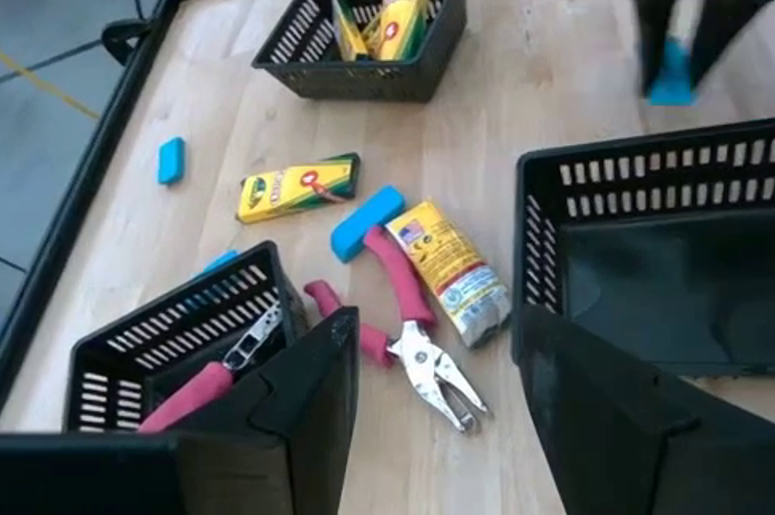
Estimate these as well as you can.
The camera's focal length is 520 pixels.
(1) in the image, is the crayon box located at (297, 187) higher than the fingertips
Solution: Yes.
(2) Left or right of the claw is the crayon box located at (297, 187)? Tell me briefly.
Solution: Left, I think.
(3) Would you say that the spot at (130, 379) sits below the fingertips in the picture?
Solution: Yes.
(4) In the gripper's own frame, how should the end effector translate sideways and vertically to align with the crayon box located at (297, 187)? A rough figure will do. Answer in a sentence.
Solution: The gripper should go 8 cm to the left and 5 cm down.
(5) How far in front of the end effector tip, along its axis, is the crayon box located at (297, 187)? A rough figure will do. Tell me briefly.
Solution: About 28 cm, forward only.
